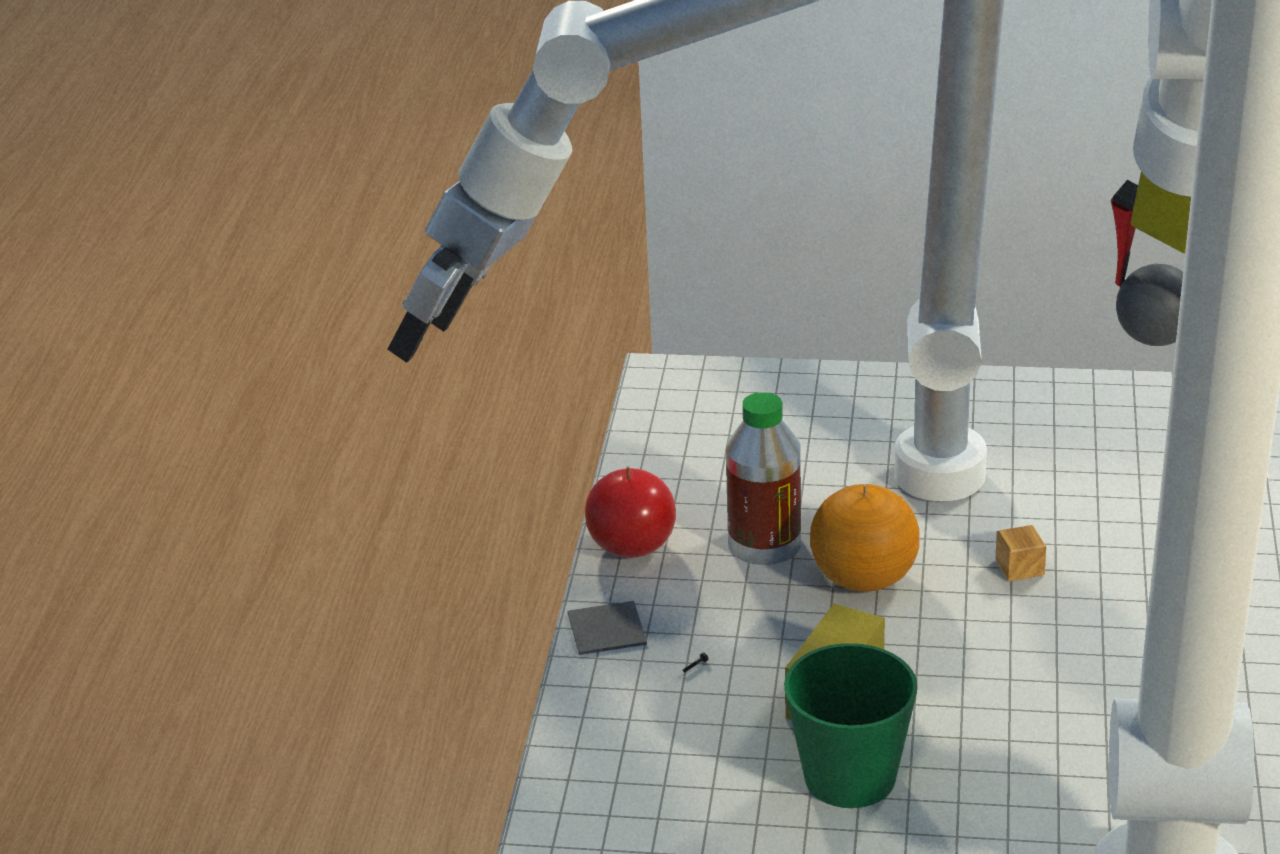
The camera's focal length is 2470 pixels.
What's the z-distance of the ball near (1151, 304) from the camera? 1.67m
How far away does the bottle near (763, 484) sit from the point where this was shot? 1.86m
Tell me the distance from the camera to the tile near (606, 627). 1.84m
